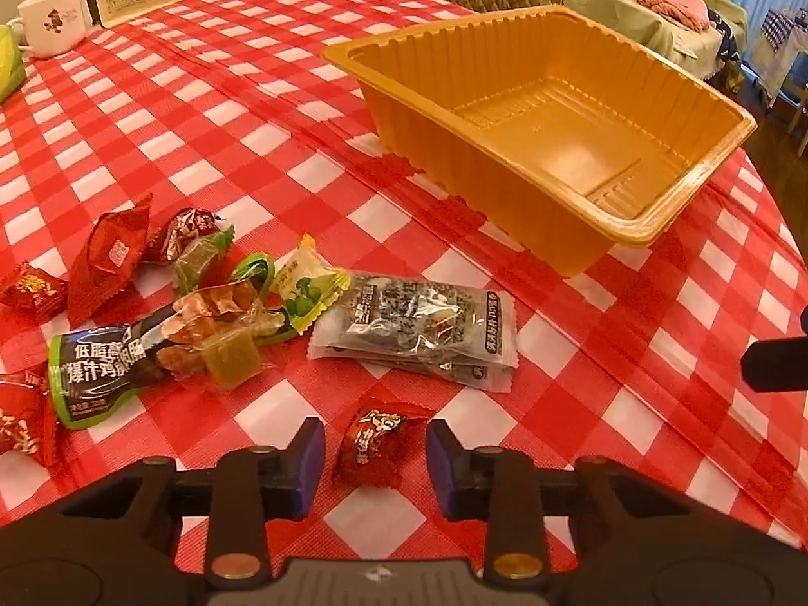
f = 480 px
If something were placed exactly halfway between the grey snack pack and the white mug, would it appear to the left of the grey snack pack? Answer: Yes
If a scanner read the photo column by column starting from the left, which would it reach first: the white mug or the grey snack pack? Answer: The white mug
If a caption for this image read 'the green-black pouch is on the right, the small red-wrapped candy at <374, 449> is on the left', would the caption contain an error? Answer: Yes
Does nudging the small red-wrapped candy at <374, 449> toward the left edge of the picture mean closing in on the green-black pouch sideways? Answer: Yes
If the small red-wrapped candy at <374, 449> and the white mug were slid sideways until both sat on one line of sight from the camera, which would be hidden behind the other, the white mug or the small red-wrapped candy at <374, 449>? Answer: The white mug
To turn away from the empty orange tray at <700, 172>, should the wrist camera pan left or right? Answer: Left
